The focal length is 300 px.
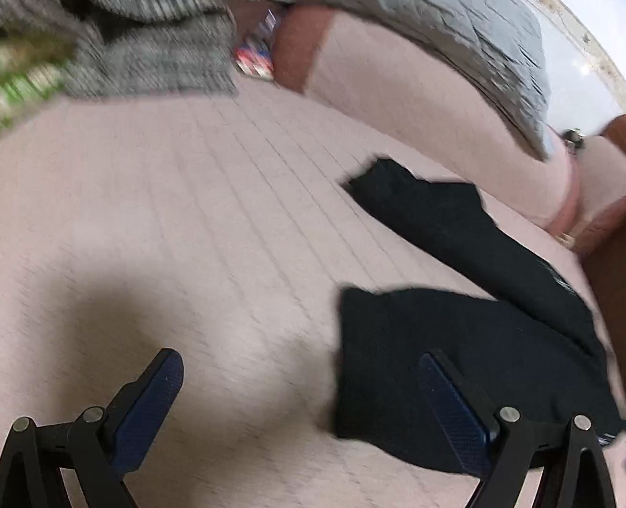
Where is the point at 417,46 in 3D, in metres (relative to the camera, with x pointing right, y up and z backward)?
(0.198, 0.387, -0.424)

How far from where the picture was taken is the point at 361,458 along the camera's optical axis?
13.5cm

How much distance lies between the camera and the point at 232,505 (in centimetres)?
9.7

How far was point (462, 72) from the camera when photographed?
43.5 cm

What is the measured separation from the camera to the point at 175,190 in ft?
0.702

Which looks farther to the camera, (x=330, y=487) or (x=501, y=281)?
(x=501, y=281)

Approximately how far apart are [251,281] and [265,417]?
0.285 ft

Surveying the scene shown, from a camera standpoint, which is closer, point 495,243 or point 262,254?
point 262,254

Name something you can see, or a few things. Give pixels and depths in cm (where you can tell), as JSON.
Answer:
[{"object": "pink quilted bed cover", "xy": [188, 213], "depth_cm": 20.4}, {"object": "grey quilted blanket", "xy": [424, 16]}]

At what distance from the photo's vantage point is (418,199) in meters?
0.317

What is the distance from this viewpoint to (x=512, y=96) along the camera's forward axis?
406mm

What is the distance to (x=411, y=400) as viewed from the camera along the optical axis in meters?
0.165

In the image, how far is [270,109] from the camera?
14.66 inches

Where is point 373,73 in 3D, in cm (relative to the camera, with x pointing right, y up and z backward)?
(11.1, 32.3, -44.8)

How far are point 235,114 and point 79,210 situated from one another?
0.230 metres

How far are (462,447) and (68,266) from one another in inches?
8.59

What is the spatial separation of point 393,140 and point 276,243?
36.4cm

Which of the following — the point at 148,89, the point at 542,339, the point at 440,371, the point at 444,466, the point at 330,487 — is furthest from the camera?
the point at 148,89
